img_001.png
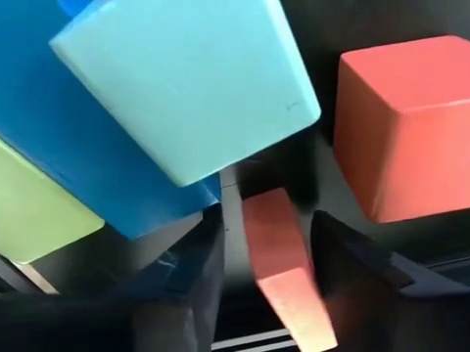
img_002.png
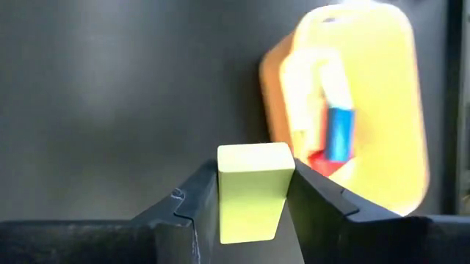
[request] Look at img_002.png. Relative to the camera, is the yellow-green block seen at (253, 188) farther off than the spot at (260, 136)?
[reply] No
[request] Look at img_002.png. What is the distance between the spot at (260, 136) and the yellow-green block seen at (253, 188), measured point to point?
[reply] Roughly 16.0 cm
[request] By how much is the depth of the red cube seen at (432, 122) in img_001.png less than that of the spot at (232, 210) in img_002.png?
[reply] 4.3 cm
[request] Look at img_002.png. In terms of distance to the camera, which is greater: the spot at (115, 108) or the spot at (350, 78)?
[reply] The spot at (350, 78)
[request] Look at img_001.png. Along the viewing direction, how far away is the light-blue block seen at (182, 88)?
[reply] Roughly 4.8 cm
